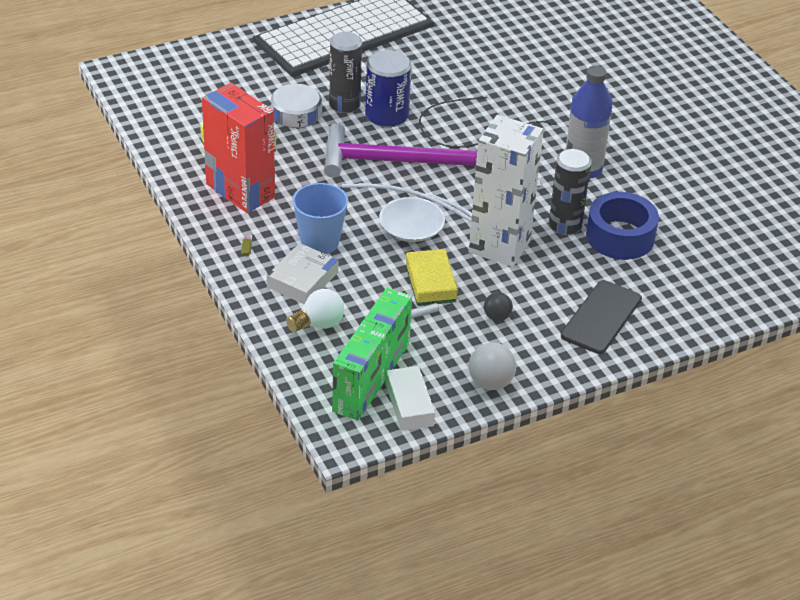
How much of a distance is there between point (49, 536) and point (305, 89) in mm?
922

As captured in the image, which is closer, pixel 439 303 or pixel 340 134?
pixel 439 303

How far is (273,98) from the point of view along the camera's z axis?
2.834 metres

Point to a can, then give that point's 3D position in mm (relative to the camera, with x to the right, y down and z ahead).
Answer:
[345,72], at (-90, -374, 2808)

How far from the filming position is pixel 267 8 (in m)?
4.320

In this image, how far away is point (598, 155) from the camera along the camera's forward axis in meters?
2.737

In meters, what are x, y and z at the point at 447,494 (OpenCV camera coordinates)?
(0.088, 0.359, 3.147)

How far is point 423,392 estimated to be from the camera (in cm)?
235.4

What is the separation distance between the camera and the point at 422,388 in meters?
2.360

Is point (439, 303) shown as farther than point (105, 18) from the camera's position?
No

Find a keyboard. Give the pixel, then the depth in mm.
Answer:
(358, 16), 3058 mm

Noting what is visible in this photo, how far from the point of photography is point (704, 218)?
2701 mm

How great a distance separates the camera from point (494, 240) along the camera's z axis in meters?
2.579

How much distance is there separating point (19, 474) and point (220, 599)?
47.8cm

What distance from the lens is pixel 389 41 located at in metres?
3.026

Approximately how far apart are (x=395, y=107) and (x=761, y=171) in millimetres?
610

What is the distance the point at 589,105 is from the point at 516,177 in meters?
0.260

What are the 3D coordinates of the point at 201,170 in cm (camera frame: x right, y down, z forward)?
(-31.9, -20.8, 274.2)

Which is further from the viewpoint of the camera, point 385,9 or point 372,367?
point 385,9
